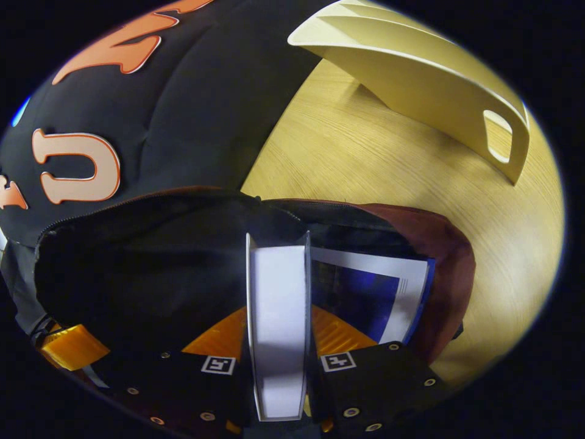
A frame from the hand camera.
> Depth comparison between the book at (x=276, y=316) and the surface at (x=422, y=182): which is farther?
The surface at (x=422, y=182)
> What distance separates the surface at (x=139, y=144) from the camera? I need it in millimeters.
319 millimeters
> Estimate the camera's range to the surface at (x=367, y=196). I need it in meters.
0.269 meters
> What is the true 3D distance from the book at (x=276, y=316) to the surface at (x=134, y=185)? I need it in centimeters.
54.7 centimeters
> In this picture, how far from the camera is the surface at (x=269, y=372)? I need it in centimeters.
8.2 centimeters
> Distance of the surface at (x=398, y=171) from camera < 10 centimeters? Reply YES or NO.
NO
